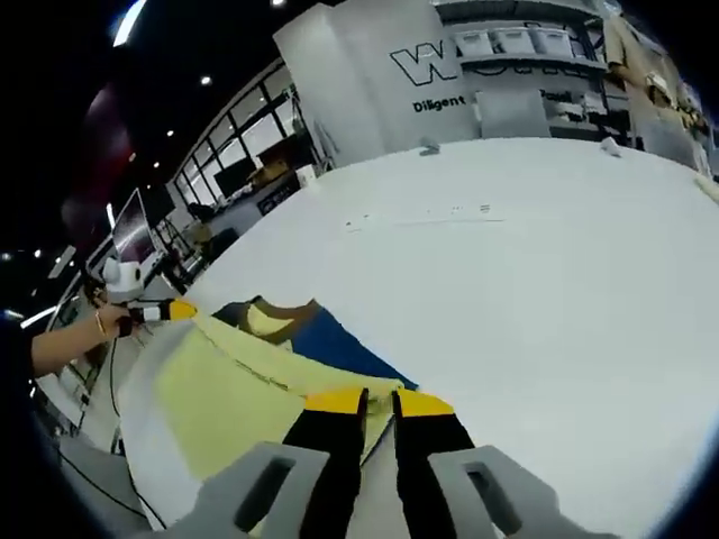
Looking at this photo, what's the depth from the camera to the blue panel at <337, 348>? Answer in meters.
Estimated at 0.200 meters.
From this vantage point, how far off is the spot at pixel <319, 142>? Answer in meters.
Maybe 2.153 meters.
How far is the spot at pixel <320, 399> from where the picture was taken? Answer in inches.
It's about 3.4 inches away.
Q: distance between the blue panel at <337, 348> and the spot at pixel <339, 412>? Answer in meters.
About 0.123 meters.
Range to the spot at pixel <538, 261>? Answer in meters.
That's 0.201 meters.
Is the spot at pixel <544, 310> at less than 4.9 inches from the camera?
Nope
